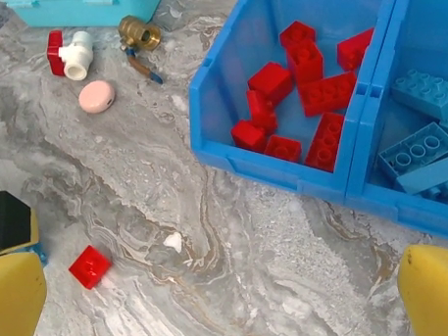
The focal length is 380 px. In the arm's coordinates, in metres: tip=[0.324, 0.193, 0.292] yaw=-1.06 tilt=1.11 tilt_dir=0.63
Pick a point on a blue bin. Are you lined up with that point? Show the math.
Blue bin: at (294, 176)
Going straight down, the gripper lands: below the picture
Offset right in the picture: about 0.017 m
Offset up in the picture: about 0.138 m
Picture right, in the arm's axes = (cos(yaw), sin(yaw)) = (cos(-1.06), sin(-1.06)) = (0.489, -0.872)
Picture up, in the arm's axes = (-sin(yaw), cos(yaw)) = (0.872, 0.489)
Move = offset right * picture right + offset up * picture up = 0.017 * (0.489, -0.872) + 0.138 * (0.872, 0.489) = (0.129, 0.053) m
Target = tip + move = (0.324, 0.193) + (0.129, 0.053) = (0.453, 0.246) m
Distance to move = sqrt(0.129^2 + 0.053^2) = 0.139 m
Lined up (within 0.02 m)? 0.139 >= 0.02, so no
